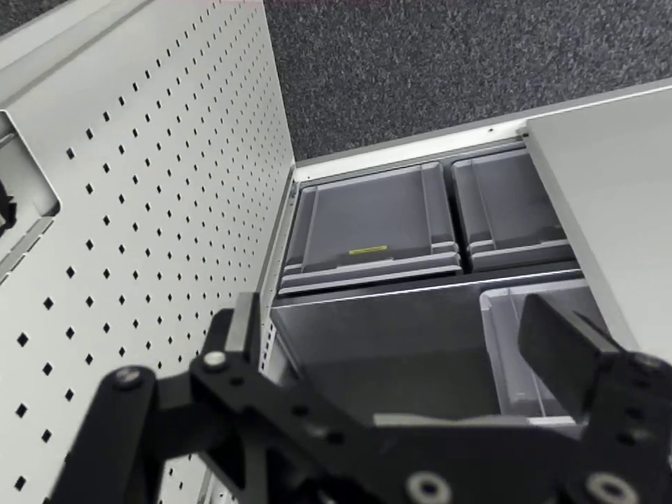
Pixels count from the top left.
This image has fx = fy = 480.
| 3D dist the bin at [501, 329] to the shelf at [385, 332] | 25.8 centimetres |
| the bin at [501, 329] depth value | 87.9 centimetres |
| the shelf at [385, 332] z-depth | 105.4 centimetres |
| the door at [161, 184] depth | 58.2 centimetres |
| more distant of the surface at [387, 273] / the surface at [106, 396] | The surface at [387, 273] |
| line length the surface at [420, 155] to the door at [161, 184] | 89.1 centimetres |
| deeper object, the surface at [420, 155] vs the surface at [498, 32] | The surface at [420, 155] |
